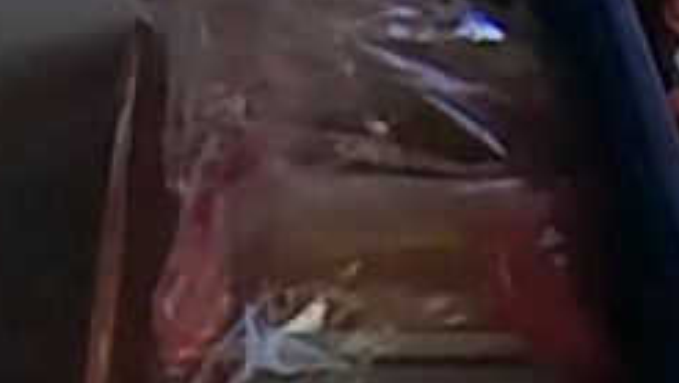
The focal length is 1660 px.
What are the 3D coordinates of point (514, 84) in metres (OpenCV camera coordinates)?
(0.090, -0.055, 0.853)

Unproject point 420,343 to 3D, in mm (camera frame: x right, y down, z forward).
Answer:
(34, 64, 702)

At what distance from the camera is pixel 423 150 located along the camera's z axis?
75.6cm

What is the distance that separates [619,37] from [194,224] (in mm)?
205

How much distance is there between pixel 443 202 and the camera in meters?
0.747

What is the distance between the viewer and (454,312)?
0.696m

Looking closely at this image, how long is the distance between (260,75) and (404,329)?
20.2cm

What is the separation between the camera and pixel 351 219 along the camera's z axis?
739 mm

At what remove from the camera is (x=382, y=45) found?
83.9 cm

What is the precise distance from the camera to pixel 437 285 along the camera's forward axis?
2.284 feet

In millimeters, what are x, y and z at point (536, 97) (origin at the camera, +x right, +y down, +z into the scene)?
(100, -48, 843)

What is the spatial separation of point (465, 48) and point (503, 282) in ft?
0.639

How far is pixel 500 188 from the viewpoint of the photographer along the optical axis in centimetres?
74.5

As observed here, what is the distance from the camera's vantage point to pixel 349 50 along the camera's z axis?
835 millimetres

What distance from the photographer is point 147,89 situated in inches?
37.07
